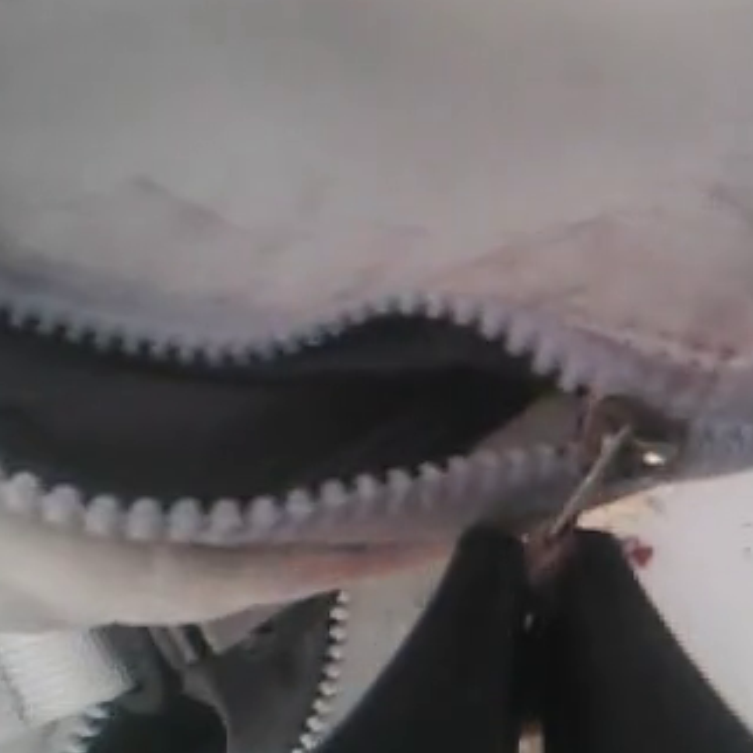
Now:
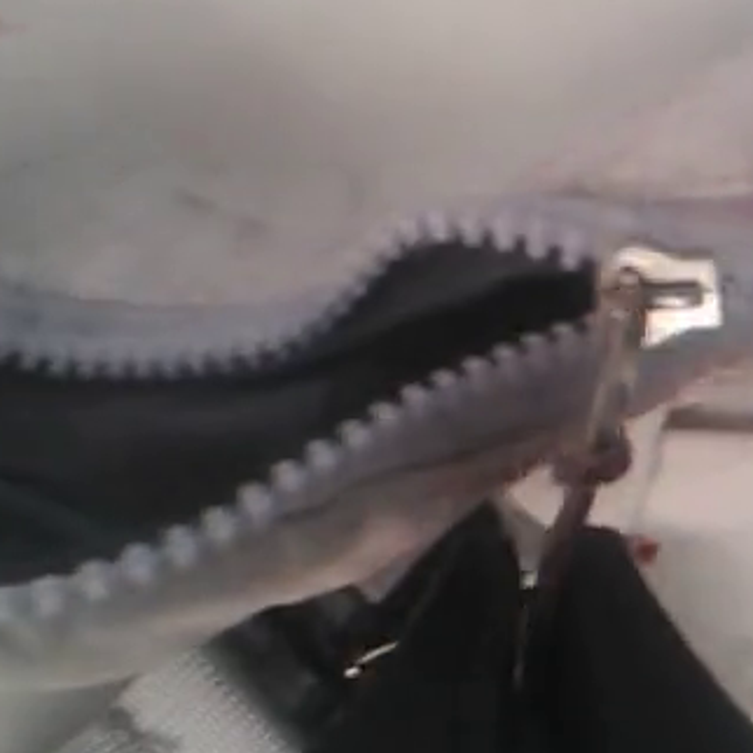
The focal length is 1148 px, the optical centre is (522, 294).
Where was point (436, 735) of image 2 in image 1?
on the gripper
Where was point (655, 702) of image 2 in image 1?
on the gripper
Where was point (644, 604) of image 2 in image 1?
on the gripper
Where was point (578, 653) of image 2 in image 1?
on the gripper
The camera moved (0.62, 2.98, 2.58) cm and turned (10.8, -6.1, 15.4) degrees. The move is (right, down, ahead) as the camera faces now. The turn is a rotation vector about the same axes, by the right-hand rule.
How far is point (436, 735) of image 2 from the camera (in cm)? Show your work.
In image 1: it moves with the camera, so can't triangulate
Depth by eye ≈ 7.8 cm
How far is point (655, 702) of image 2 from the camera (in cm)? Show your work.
In image 1: it moves with the camera, so can't triangulate
Depth by eye ≈ 8.3 cm
